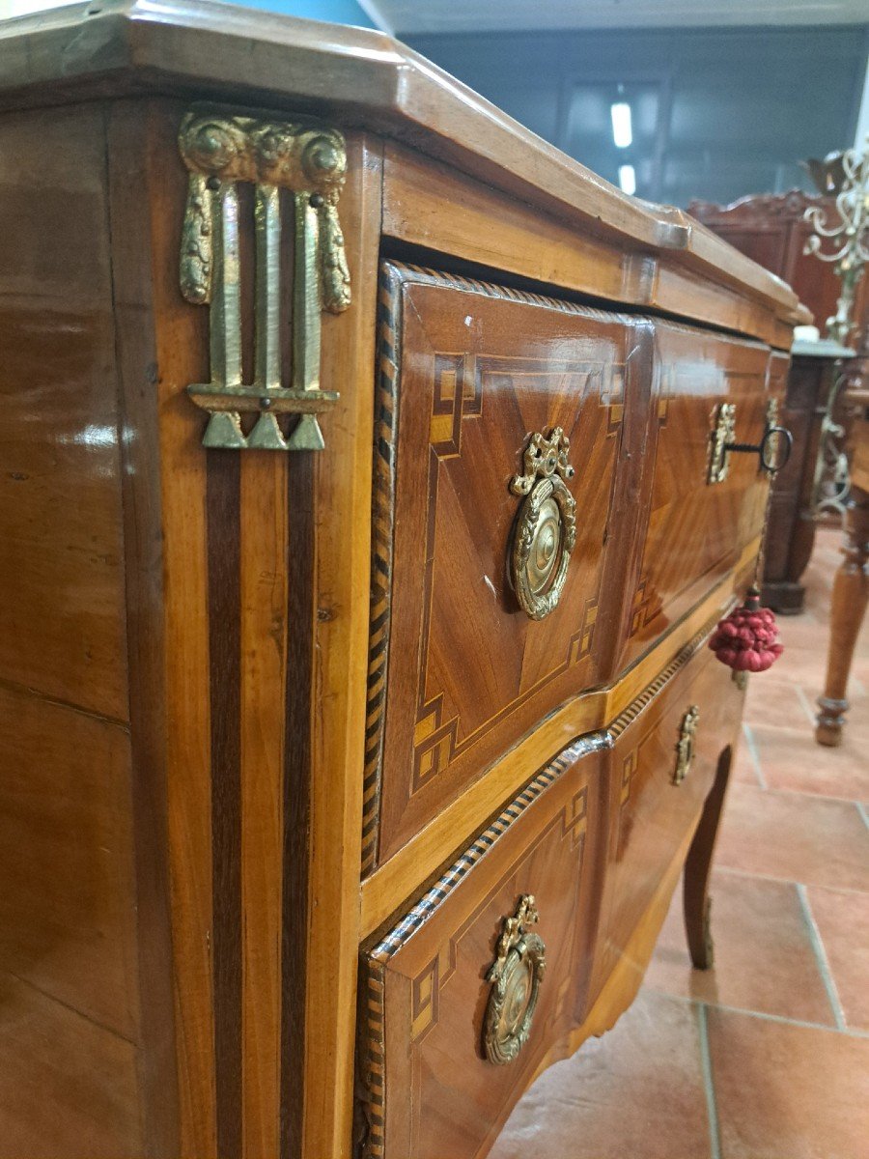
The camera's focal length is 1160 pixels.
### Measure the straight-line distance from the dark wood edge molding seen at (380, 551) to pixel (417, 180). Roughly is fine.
My estimate is 16 cm.

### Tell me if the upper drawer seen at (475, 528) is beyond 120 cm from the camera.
no

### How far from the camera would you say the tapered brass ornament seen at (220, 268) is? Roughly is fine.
It's 45 cm away.

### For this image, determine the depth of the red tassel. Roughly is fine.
97 cm.

